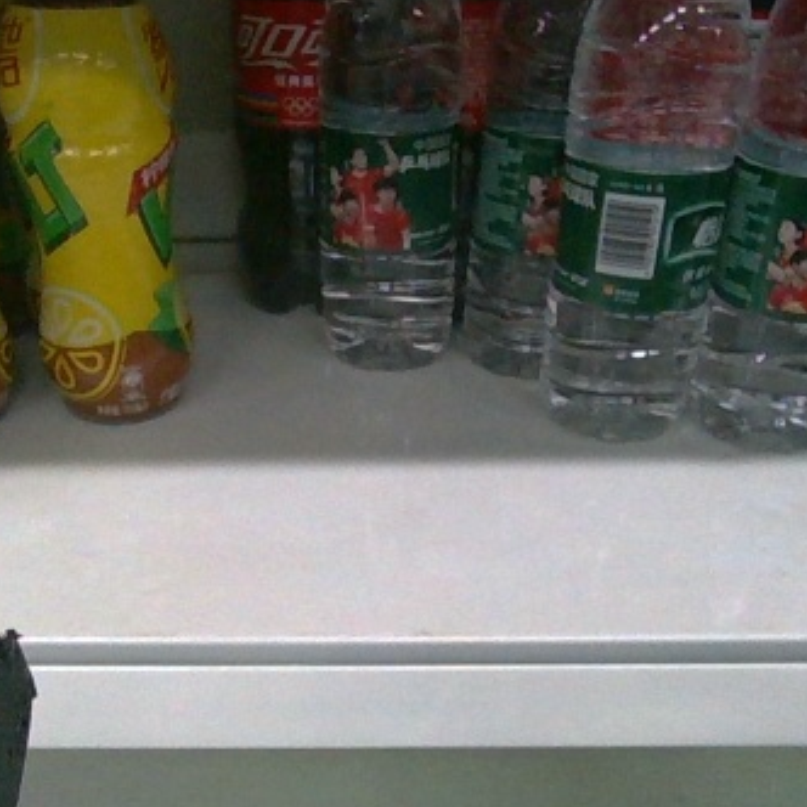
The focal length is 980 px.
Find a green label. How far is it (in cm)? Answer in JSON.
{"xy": [642, 232], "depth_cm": 36.8}
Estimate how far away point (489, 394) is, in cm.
45.8
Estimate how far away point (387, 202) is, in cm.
43.3
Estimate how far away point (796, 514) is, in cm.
37.0
